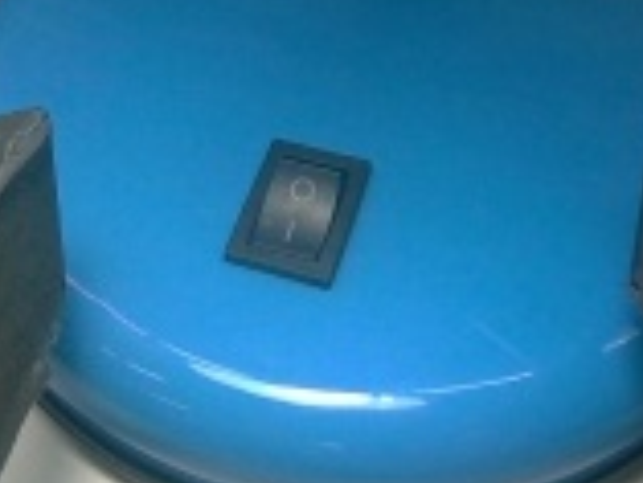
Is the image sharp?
No, it's a bit blurry
What's the depth of the black rocker switch @ <296, 214> in this frame?
12.4cm
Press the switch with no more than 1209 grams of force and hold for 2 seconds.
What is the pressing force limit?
1209 grams
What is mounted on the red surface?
The surface is blue, not red, and a black rocker switch is mounted on it.
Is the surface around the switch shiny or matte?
Shiny
